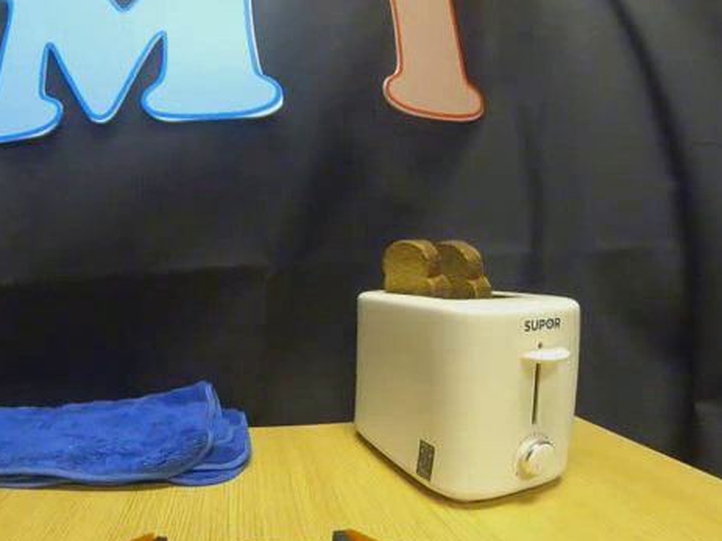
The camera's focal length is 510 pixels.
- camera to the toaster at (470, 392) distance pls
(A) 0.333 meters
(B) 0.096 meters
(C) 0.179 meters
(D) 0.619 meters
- A
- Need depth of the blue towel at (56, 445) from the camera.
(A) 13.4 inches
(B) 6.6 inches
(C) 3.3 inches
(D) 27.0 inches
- A
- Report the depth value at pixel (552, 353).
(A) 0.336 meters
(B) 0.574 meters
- A
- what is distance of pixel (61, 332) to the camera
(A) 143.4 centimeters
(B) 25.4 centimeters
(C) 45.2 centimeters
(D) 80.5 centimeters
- C
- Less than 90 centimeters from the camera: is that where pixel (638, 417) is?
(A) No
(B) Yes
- B
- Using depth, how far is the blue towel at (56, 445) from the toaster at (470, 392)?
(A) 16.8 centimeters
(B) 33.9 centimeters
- B
